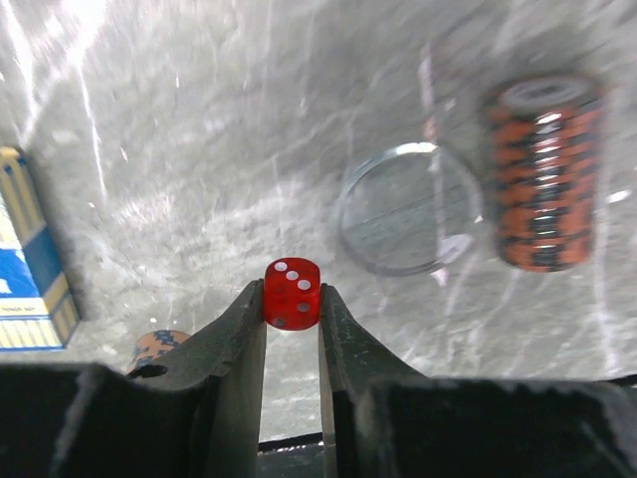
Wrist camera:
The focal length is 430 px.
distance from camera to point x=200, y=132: 6.8 in
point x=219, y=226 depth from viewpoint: 7.7 in
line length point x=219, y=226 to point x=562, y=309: 7.4 in
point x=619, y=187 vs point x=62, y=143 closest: point x=62, y=143
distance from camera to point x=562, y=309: 9.3 in
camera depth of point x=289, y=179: 7.3 in
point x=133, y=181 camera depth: 7.1 in
